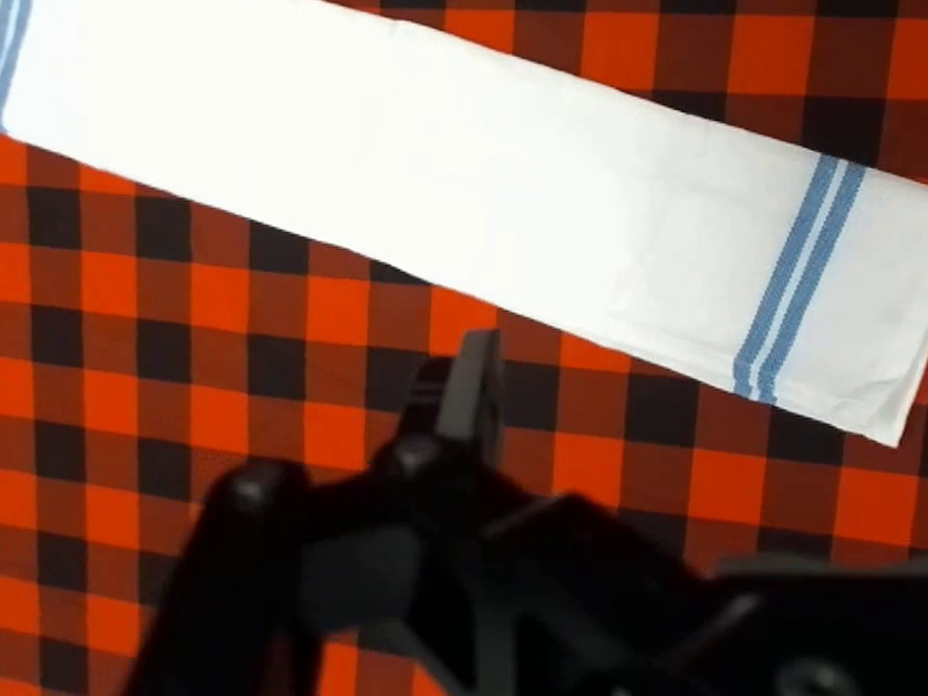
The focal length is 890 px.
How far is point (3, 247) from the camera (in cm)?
59.5
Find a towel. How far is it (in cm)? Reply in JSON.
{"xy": [714, 250], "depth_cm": 49.0}
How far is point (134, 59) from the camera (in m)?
0.551
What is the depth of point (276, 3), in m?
0.525
